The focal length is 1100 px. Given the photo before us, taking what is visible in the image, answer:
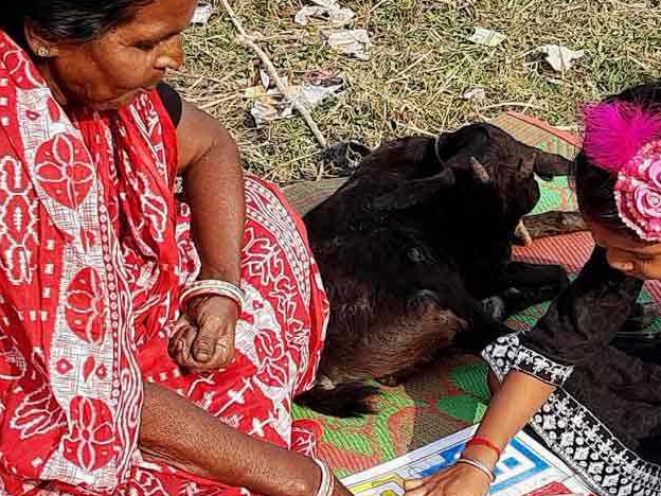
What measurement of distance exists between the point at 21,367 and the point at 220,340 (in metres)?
0.57

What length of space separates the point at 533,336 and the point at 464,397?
23.1 inches

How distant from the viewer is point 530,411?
2977mm

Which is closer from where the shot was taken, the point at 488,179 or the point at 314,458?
the point at 314,458

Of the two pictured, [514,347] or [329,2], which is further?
[329,2]

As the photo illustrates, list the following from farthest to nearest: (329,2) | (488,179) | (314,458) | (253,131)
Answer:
1. (329,2)
2. (253,131)
3. (488,179)
4. (314,458)

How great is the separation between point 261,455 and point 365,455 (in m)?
0.80

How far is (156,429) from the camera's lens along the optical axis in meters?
2.40

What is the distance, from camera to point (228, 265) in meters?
2.95

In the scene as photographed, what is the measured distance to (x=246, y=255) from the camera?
3117mm

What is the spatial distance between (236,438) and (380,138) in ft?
9.01

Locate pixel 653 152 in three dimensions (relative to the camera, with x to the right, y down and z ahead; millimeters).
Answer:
(701, -208, 2377)

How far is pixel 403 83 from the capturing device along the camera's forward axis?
5369mm

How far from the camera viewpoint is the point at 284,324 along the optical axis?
3.08m

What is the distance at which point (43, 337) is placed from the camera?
2.23 m

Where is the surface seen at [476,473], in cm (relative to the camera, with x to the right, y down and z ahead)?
(37, 57, 277)

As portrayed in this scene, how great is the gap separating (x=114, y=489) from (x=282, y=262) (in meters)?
0.97

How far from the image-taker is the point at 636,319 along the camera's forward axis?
369 cm

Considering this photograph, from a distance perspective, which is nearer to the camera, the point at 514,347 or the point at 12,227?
the point at 12,227

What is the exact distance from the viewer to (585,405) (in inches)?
122

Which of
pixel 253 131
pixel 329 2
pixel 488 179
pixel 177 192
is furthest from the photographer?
pixel 329 2

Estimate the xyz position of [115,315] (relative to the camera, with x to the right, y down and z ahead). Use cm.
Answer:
(-46, 14, 235)

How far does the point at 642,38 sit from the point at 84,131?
12.9ft
